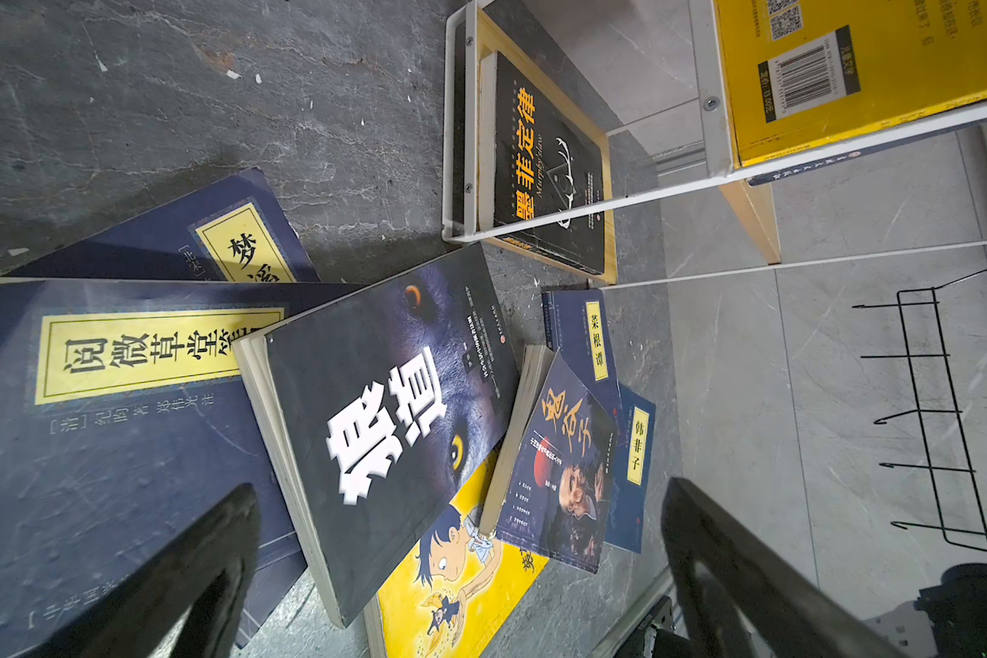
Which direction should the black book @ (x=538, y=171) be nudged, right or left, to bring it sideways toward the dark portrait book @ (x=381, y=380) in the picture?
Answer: left
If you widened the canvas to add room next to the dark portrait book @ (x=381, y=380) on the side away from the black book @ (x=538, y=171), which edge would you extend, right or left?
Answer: left
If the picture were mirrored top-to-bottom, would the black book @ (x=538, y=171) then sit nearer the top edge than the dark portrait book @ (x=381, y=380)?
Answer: no
